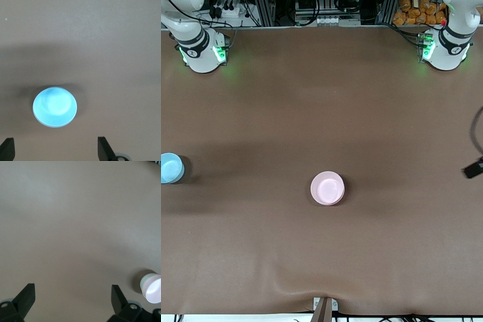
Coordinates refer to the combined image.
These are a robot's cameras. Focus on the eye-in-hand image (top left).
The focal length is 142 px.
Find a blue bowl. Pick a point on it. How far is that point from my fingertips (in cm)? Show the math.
Where the fingertips would meet: pixel (56, 139), depth ≈ 16.4 cm
Blue bowl: pixel (55, 106), depth ≈ 43.0 cm
Forward = object depth - fingertip depth = 43.0 - 16.4 = 26.6 cm
Right of the fingertips ≈ -2.0 cm
Down from the fingertips ≈ -0.3 cm
Straight-line distance = √(forward² + right² + down²) = √(26.6² + (-2.0)² + (-0.3)²) = 26.7 cm
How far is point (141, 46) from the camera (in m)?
0.378
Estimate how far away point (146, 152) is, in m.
0.506
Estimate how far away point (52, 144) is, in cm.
48.7
